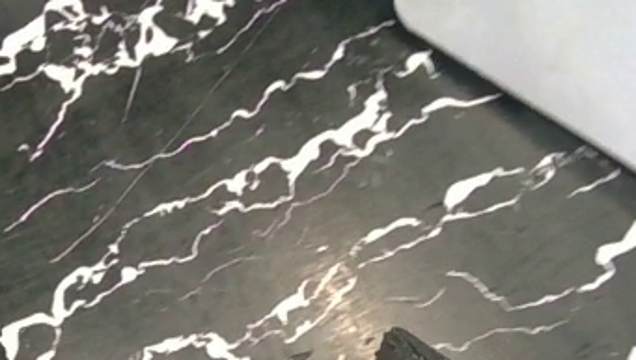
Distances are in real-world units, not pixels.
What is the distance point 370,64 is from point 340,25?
2.6cm

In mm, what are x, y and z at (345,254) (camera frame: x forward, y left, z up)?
(392, -12, -36)

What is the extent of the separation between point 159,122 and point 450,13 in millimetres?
149

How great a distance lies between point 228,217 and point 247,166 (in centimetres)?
2.7

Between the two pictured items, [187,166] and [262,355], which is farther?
[187,166]

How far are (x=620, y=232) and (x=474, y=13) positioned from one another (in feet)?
0.40

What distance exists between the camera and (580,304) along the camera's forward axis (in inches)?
15.29

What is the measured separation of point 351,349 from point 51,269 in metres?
0.15

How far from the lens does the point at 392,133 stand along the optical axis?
0.41 meters

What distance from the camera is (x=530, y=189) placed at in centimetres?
40.4

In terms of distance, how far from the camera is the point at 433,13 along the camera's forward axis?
0.40 m

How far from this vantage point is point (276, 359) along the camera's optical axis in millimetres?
376

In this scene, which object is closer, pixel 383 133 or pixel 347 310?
pixel 347 310

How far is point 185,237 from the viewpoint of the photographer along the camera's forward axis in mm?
392

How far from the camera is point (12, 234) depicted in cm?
38.9

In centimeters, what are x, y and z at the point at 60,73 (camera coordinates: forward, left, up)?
(41.5, 13.6, 5.6)

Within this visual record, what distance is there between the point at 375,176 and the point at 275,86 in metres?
0.07

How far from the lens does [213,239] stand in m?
0.39

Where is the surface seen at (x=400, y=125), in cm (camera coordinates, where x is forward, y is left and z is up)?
(41.1, -3.8, 2.6)

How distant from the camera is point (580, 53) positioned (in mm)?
366
